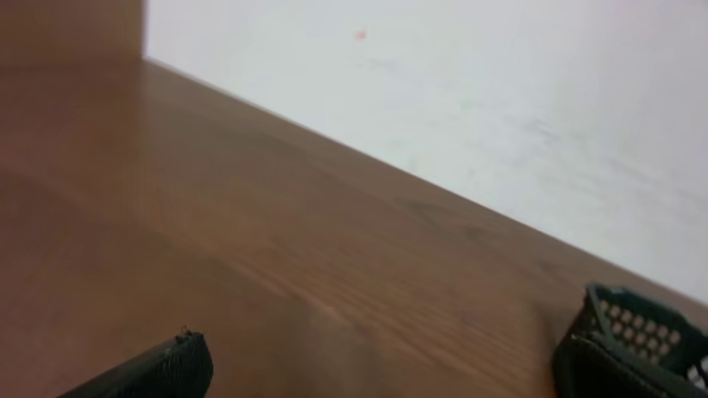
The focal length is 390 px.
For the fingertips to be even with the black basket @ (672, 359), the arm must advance 19 cm.
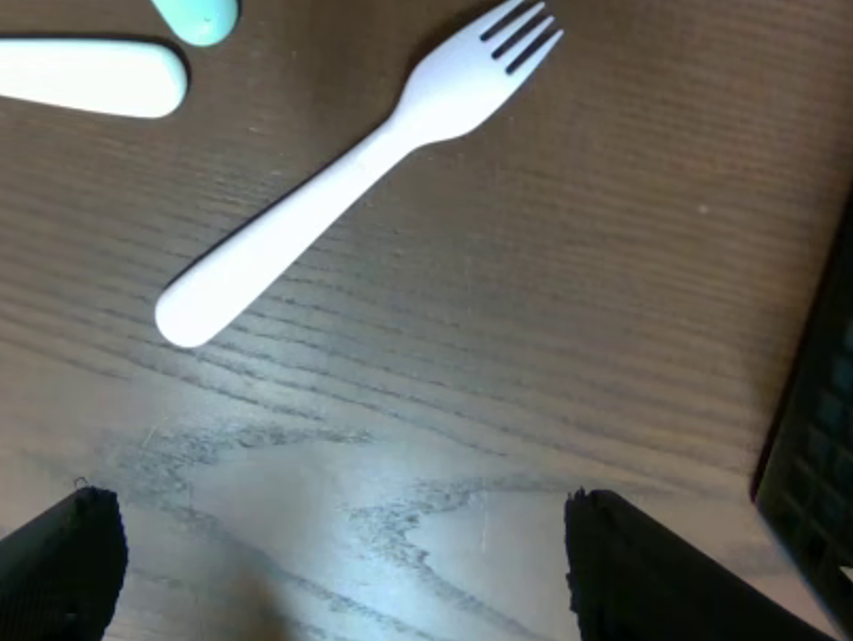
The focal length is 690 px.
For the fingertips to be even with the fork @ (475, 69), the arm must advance 14 cm.
